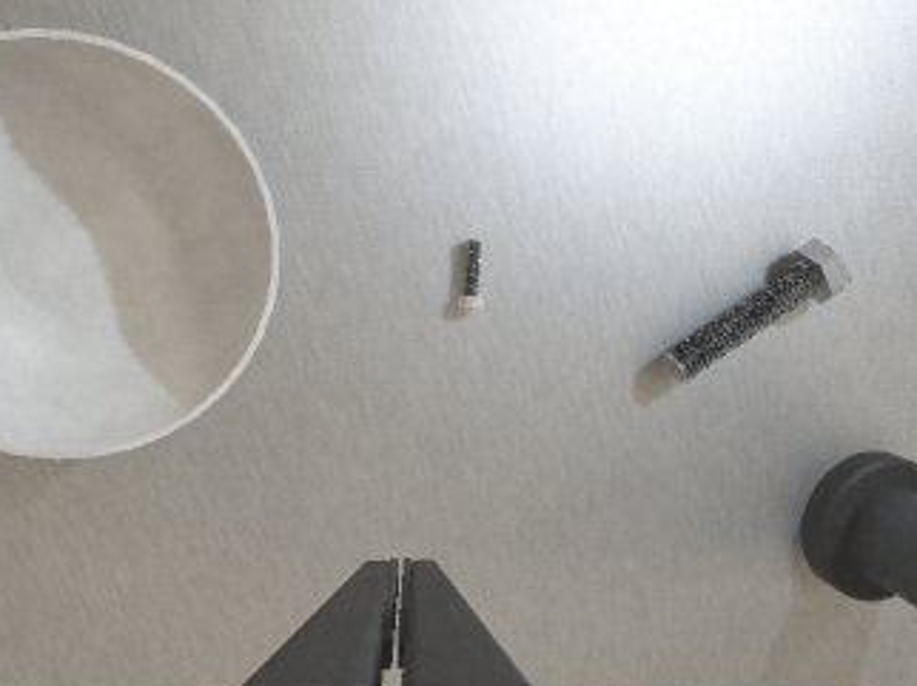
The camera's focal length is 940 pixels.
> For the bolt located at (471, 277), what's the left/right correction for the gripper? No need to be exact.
right by 2 centimeters
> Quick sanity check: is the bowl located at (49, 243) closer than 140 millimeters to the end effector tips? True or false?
false
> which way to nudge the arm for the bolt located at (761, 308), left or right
right
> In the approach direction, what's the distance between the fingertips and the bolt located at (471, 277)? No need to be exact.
~30 centimeters
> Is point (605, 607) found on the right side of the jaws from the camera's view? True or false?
true
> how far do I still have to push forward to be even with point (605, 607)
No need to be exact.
~31 centimeters
